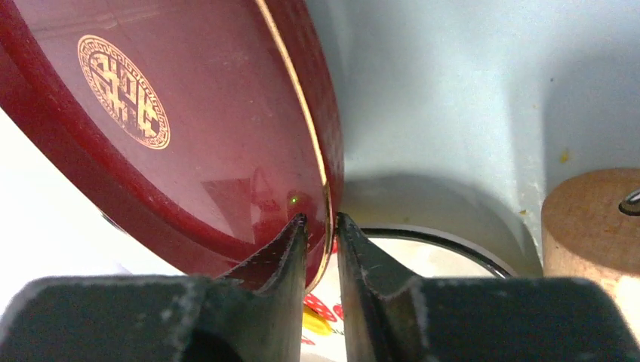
* **the wooden roller horizontal offset from tool tip (inches):** right 2.8
* **the red plate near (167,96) horizontal offset from tool tip (inches):** left 3.3
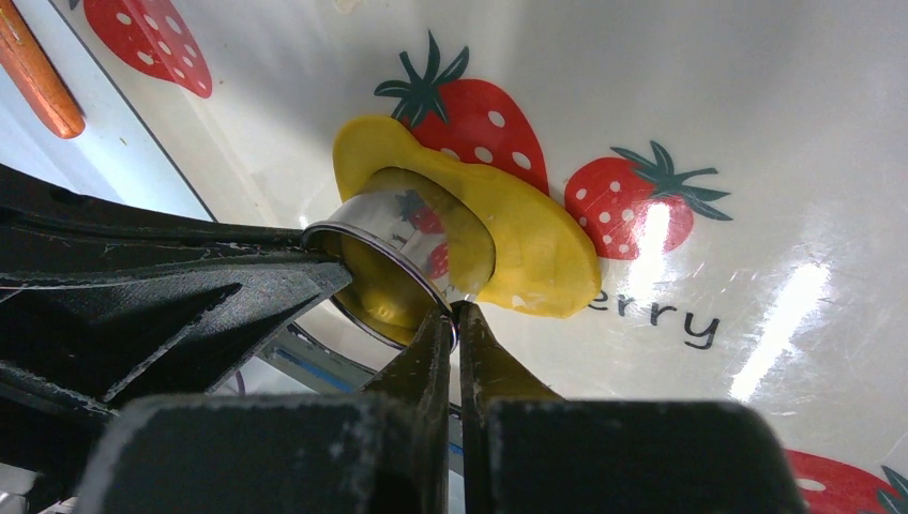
* **the orange stick horizontal offset from tool tip (inches):** left 8.8
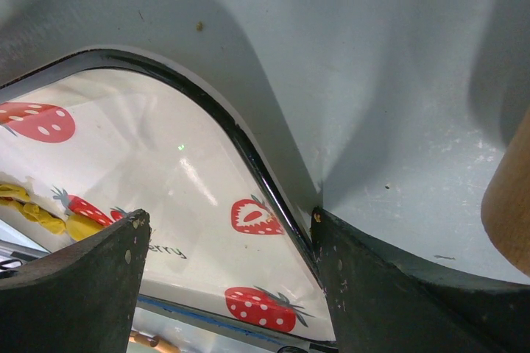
* **the wooden roller near (511,202) horizontal offset from tool tip (inches):** right 2.5
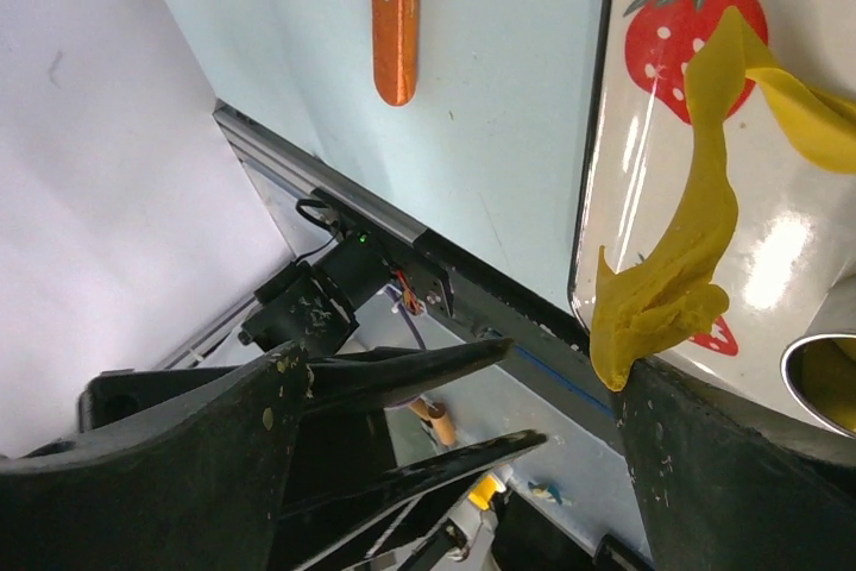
* **the tray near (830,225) horizontal offset from tool tip (inches):** right 5.3
